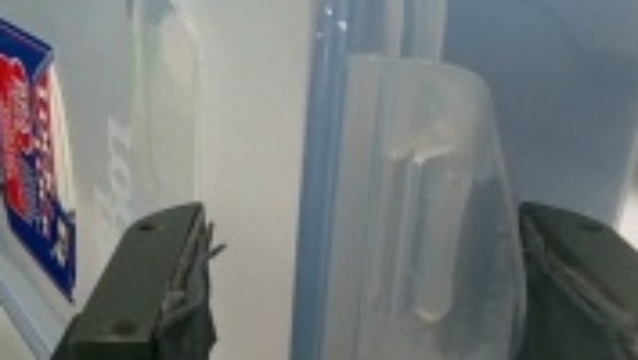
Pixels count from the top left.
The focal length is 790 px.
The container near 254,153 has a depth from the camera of 10 cm.
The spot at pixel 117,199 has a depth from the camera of 17 cm.
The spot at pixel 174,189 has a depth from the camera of 14 cm.
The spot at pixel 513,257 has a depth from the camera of 10 cm.
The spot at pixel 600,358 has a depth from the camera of 8 cm.
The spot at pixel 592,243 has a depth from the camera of 9 cm.
